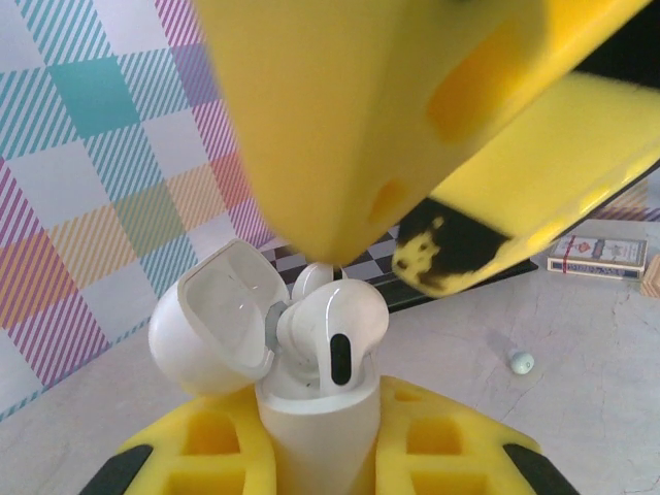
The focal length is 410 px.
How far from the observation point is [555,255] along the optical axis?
0.46 m

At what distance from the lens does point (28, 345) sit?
0.49m

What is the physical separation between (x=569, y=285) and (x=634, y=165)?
0.41 metres

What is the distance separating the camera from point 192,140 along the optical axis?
64.3 centimetres

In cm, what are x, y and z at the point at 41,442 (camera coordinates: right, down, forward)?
(-28.1, 19.3, 39.9)

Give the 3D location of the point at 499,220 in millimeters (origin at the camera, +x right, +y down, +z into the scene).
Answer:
(38, -6, 86)

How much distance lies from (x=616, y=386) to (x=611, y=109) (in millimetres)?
316

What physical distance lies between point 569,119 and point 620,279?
0.43 m

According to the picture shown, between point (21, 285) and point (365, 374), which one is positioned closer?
point (365, 374)

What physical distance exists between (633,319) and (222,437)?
1.392 feet

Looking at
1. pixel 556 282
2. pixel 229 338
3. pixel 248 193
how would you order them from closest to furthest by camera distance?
pixel 229 338, pixel 556 282, pixel 248 193

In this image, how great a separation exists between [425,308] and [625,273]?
20.7cm

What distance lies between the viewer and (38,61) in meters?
0.48

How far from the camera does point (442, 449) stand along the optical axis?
6.9 cm

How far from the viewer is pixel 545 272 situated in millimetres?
463

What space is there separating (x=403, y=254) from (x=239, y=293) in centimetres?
4.2

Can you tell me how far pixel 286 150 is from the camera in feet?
0.14

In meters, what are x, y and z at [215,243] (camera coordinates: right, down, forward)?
(-0.185, -0.008, 0.689)

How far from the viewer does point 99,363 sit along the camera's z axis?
504 mm

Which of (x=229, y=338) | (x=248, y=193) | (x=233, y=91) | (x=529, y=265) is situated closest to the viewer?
(x=233, y=91)

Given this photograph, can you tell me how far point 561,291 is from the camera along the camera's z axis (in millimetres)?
426

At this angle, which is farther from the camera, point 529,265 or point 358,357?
point 529,265

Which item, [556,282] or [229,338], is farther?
[556,282]
